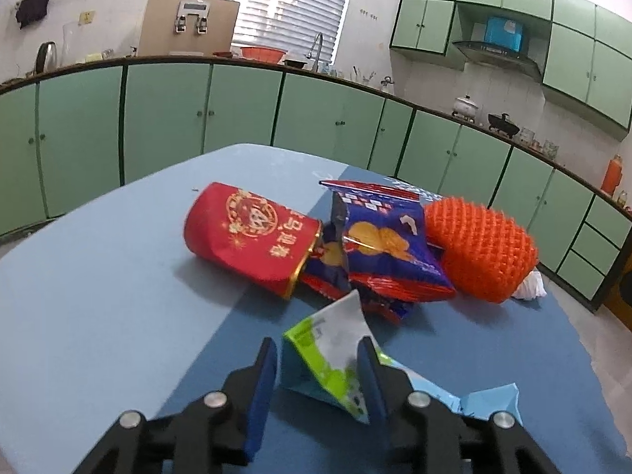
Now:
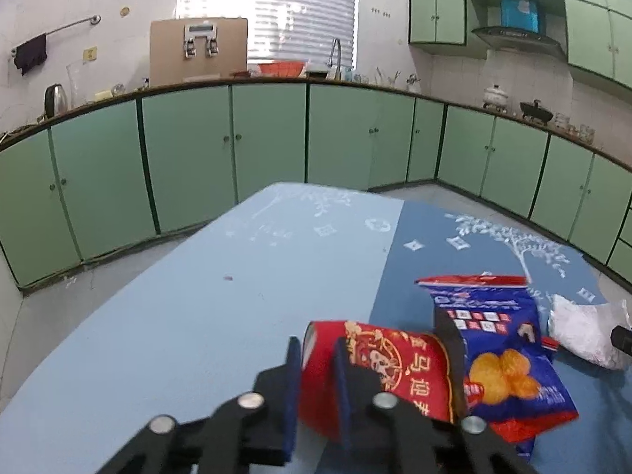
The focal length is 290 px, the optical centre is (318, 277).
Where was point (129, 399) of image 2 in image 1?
[102, 252]
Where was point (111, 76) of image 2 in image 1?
[102, 41]
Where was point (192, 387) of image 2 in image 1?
[155, 244]
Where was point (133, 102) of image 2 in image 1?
[120, 68]
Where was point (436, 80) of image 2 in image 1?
[410, 85]
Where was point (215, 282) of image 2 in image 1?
[183, 192]
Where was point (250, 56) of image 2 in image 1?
[235, 39]
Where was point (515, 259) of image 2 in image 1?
hidden
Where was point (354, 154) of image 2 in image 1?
[318, 143]
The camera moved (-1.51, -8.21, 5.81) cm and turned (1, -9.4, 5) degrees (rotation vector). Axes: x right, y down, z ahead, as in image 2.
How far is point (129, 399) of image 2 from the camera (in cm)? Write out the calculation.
Match in image 1: (102, 252)
Lens distortion: too large to triangulate
Depth by eye ≈ 14.6 cm
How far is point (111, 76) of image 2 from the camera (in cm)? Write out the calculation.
Match in image 1: (102, 41)
Lens distortion: too large to triangulate
Depth by eye ≈ 103.5 cm
